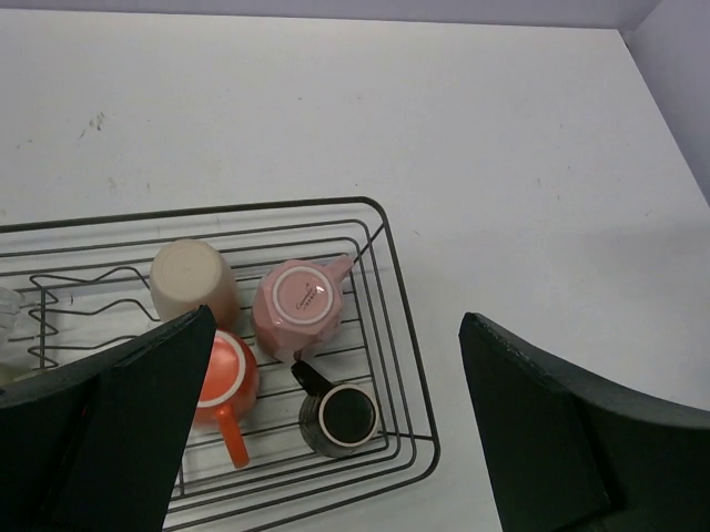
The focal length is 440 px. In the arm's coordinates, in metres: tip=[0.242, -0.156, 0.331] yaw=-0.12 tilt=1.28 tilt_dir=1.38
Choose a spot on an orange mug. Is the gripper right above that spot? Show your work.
Orange mug: at (227, 396)
Going straight down, the gripper lands at: (273, 403)
Gap right in the picture ≈ -0.040 m
Gap up in the picture ≈ -0.007 m
Picture right, in the arm's axes = (cos(yaw), sin(yaw)) = (cos(-0.12), sin(-0.12)) = (0.993, -0.120)
Picture up, in the arm's axes = (-sin(yaw), cos(yaw)) = (0.120, 0.993)
Move = gap right × picture right + gap up × picture up = -0.040 × (0.993, -0.120) + (-0.007) × (0.120, 0.993) = (-0.041, -0.002) m
New position = tip + move = (0.242, -0.156) + (-0.041, -0.002) = (0.201, -0.158) m
Distance to move = √((-0.041)² + (-0.002)²) = 0.041 m
Lined up (within 0.02 m)? 0.041 ≥ 0.02, so no
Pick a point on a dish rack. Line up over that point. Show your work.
Dish rack: at (78, 272)
Going straight down, the gripper lands at: (273, 403)
Gap right in the picture ≈ -0.209 m
Gap up in the picture ≈ 0.122 m
Picture right, in the arm's axes = (cos(yaw), sin(yaw)) = (cos(-0.12), sin(-0.12)) = (0.993, -0.120)
Picture up, in the arm's axes = (-sin(yaw), cos(yaw)) = (0.120, 0.993)
Move = gap right × picture right + gap up × picture up = -0.209 × (0.993, -0.120) + 0.122 × (0.120, 0.993) = (-0.193, 0.146) m
New position = tip + move = (0.242, -0.156) + (-0.193, 0.146) = (0.049, -0.010) m
Distance to move = √((-0.193)² + 0.146²) = 0.242 m
Lined up before moving (within 0.02 m)? 0.242 ≥ 0.02, so no
